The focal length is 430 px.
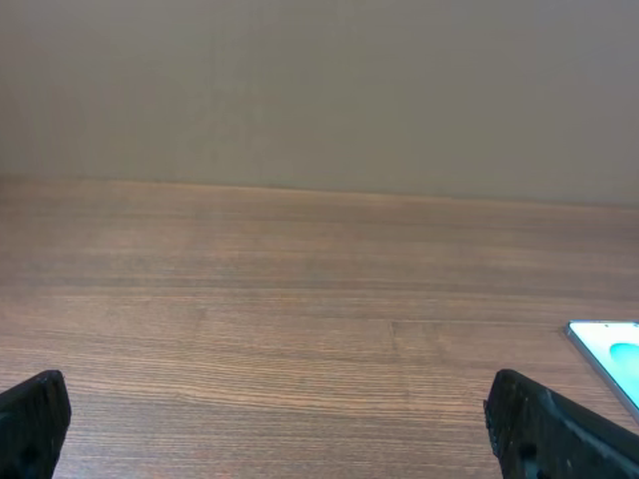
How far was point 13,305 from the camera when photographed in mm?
365

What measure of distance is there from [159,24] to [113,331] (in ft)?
1.294

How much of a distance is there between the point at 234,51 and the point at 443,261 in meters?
0.367

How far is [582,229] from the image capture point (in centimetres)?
58.4

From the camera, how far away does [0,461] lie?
0.224ft

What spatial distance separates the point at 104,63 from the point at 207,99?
142 mm

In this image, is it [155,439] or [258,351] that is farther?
[258,351]

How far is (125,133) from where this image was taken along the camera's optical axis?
0.596 m

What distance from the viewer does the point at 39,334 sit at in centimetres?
33.8

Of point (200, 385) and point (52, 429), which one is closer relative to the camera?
point (52, 429)

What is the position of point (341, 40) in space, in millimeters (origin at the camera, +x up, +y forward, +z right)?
(250, 545, 27)

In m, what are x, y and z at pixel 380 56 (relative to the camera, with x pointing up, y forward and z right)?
(0.233, 0.556, 0.076)

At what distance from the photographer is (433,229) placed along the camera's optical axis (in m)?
0.555

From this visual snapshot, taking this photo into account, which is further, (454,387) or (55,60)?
(55,60)

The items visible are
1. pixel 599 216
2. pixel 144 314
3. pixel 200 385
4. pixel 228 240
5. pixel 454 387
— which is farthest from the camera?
pixel 599 216

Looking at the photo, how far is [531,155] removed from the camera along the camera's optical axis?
2.056ft

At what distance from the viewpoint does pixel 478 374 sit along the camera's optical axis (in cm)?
34.5

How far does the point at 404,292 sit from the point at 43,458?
37.8cm

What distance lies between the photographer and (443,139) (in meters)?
0.612

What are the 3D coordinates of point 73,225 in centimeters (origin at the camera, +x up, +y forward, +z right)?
(1.7, 50.0, -29.9)

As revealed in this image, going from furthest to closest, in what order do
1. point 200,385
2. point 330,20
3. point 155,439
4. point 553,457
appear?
1. point 330,20
2. point 200,385
3. point 155,439
4. point 553,457

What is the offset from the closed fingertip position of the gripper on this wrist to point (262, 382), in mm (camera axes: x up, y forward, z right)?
(-72, 223, -33)

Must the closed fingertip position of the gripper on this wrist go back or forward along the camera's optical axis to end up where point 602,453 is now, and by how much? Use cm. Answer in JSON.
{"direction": "back", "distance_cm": 2.7}

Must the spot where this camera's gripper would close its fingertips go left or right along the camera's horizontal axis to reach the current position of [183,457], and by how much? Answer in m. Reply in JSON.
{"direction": "left", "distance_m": 0.076}

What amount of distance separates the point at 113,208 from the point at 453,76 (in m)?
0.474

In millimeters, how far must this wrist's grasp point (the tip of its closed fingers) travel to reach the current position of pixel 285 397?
229

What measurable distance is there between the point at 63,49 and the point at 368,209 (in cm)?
45.7
